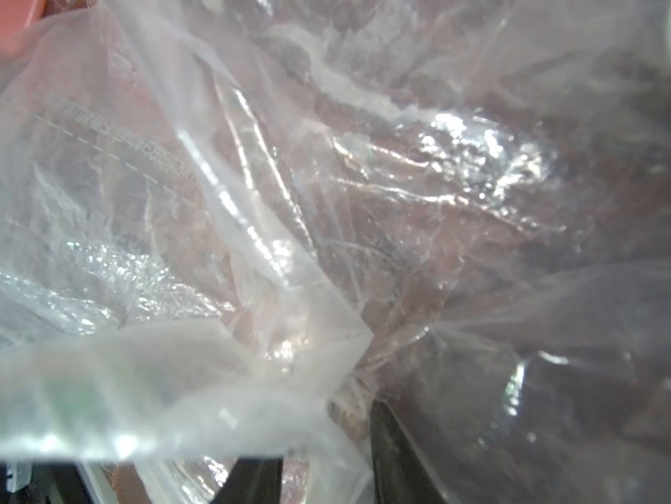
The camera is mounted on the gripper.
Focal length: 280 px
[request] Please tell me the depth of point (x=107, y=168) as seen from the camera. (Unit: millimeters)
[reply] 133 mm.
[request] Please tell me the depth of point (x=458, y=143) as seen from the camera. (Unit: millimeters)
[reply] 81 mm.
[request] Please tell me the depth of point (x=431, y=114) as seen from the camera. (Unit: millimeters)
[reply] 84 mm.
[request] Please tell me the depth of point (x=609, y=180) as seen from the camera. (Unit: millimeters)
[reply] 70 mm.
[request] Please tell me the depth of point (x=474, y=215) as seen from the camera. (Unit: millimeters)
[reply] 80 mm.
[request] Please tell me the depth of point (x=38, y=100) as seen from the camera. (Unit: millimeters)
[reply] 159 mm.
